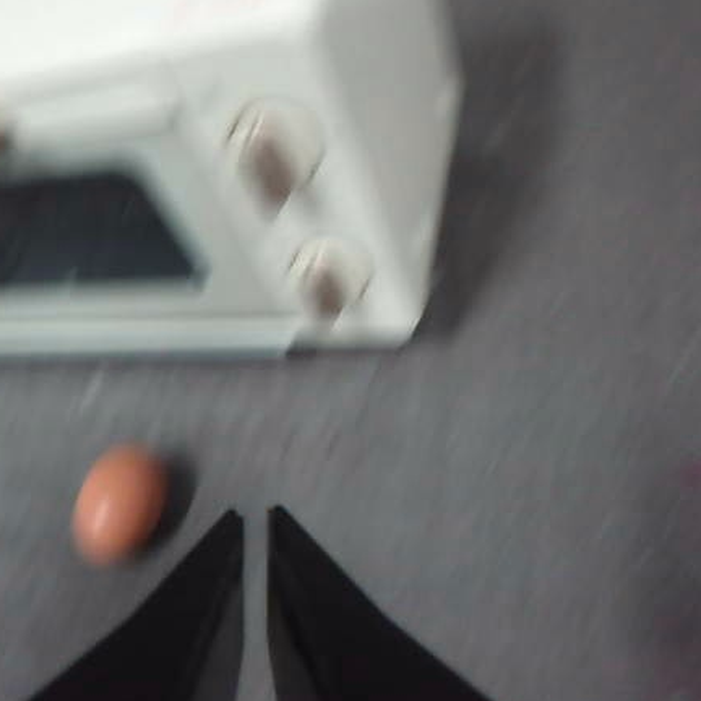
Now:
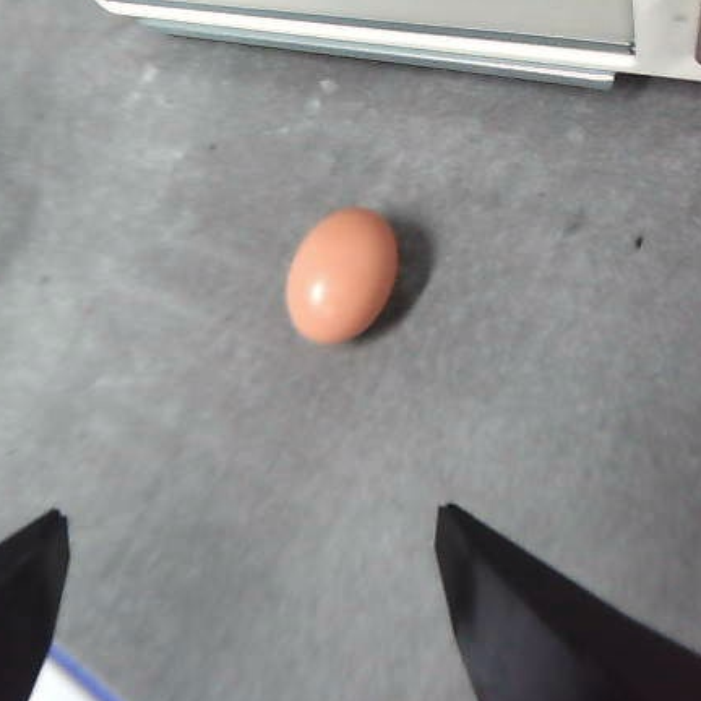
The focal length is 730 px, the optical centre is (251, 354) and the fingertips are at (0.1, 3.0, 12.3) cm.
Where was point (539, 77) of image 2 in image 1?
[244, 348]
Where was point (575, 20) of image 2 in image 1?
[253, 305]
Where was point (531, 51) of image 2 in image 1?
[232, 330]
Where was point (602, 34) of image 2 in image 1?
[273, 310]
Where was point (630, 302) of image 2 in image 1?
[332, 487]
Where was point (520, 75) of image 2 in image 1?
[230, 350]
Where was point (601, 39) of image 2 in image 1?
[274, 315]
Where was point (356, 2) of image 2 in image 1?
[106, 319]
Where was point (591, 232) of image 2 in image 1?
[299, 445]
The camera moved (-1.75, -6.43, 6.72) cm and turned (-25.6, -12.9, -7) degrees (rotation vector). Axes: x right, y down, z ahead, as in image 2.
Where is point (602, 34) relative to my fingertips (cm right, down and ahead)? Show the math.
Match in image 1: (273, 310)
Lens distortion: small
With the camera's turn undone = (273, 310) rotated by (25.6, 12.9, 7) degrees = (489, -46)
Parallax in x = 489 - 602 = -113 px
Pixels from centre = 489 - 251 = 238 px
Depth = (focal length * move right - pixels from centre * move ahead) / parallax = (730 * (-1.75) - 238 * 6.72) / (-113) = (-1277.5 - 1599.36) / (-113) = -2876.86 / (-113) = 25.5 cm
Right of the camera = (x - centre x) * depth / focal length = (602 - 251) * 25.5 / 730 = 12.3 cm
Down from the camera = (y - centre y) * depth / focal length = (34 - 354) * 25.5 / 730 = -11.2 cm
Offset = (right, down, depth) - fingertips = (12.3, -11.2, 25.5) - (0.1, 3.0, 12.3) = (12.2, -14.2, 13.2) cm
Between the fingers? no
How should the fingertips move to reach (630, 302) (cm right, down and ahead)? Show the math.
Match in image 1: (332, 487)
Lens distortion: small
With the camera's turn undone = (332, 487) rotated by (25.6, 12.9, 7) degrees = (514, 173)
Parallax in y = 173 - 302 = -129 px
Pixels from centre = 173 - 354 = -181 px
Depth = (focal length * move down - pixels from centre * move ahead) / parallax = (730 * (-6.43) - (-181) * 6.72) / (-129) = (-4693.9 - (-1216.32)) / (-129) = -3477.58 / (-129) = 27.0 cm
Right of the camera = (x - centre x) * depth / focal length = (630 - 251) * 27.0 / 730 = 14.0 cm
Down from the camera = (y - centre y) * depth / focal length = (302 - 354) * 27.0 / 730 = -1.9 cm
Offset = (right, down, depth) - fingertips = (14.0, -1.9, 27.0) - (0.1, 3.0, 12.3) = (13.9, -4.9, 14.7) cm
Between the fingers? no
